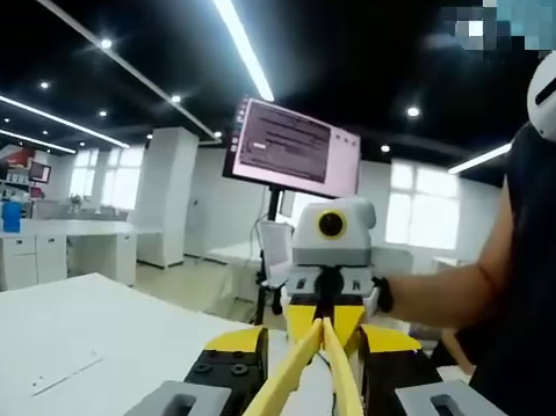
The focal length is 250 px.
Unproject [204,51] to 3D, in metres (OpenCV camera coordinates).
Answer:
(-0.949, -1.906, 2.462)

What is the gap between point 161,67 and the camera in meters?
2.708

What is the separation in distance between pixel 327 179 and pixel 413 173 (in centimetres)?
417.9

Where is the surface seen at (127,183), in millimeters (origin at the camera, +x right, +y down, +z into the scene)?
(-3375, -582, 4696)

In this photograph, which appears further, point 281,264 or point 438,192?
point 438,192

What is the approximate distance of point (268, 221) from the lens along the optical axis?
3.347 feet

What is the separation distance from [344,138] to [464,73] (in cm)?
231.1

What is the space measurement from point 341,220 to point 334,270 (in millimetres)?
50

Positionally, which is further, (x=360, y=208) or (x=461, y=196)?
(x=461, y=196)

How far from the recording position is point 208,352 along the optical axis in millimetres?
78

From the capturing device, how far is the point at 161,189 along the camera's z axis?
417.5 centimetres

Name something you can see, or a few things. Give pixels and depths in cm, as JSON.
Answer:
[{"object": "lit monitor", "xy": [291, 144], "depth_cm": 97.8}]

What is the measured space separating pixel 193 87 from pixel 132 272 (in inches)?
109.49

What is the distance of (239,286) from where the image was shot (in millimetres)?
2622

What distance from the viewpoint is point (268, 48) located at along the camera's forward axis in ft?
7.752

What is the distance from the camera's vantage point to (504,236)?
265 mm

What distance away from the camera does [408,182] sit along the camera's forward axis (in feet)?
14.277
